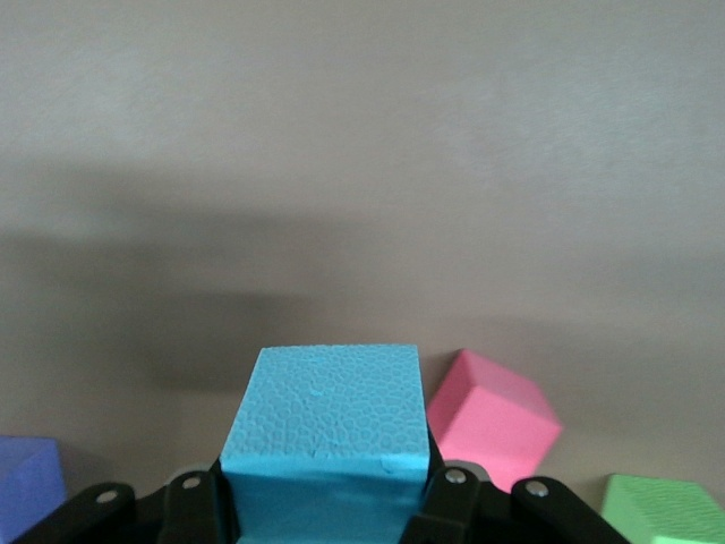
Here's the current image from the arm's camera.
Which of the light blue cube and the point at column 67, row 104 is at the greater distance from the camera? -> the point at column 67, row 104
